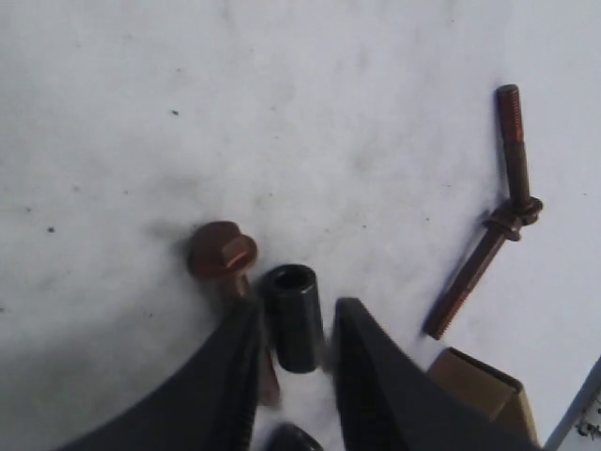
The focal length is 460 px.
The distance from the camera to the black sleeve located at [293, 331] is 0.15 meters.
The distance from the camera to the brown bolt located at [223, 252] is 0.13 meters.
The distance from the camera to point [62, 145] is 0.11 meters.
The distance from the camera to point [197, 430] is 0.06 meters.
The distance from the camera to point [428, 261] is 0.22 meters.
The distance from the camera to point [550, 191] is 0.28 meters.
